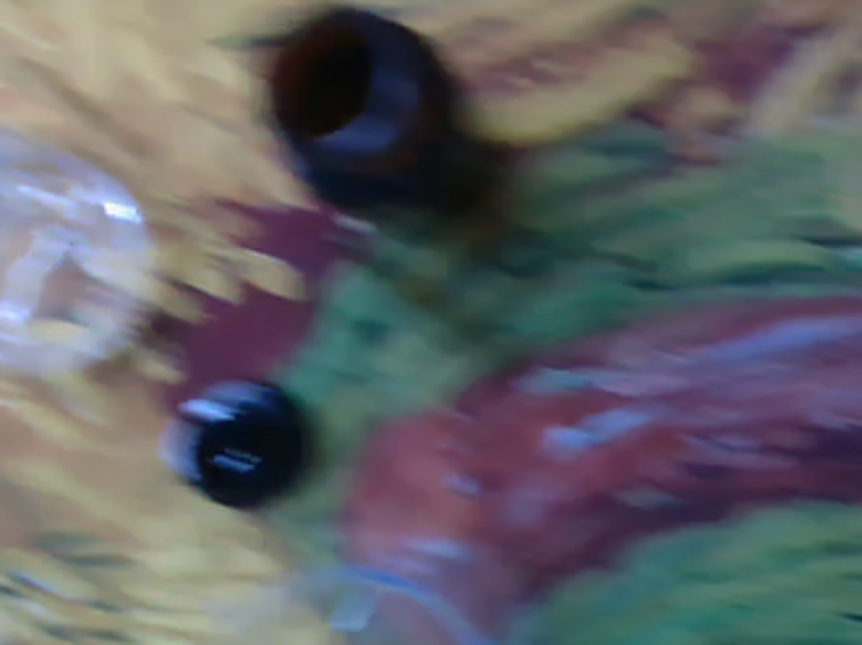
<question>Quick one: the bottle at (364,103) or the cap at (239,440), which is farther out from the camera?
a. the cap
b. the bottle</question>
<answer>a</answer>
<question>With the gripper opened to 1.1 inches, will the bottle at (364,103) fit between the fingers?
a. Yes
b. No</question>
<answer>b</answer>
